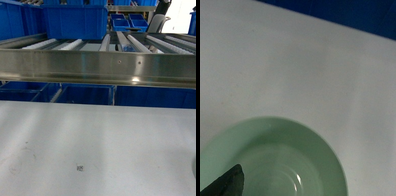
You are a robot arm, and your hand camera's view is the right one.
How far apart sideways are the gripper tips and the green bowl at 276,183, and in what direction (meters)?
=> left by 0.042 meters
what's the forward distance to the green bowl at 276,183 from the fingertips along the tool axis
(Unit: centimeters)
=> 6.0 centimeters
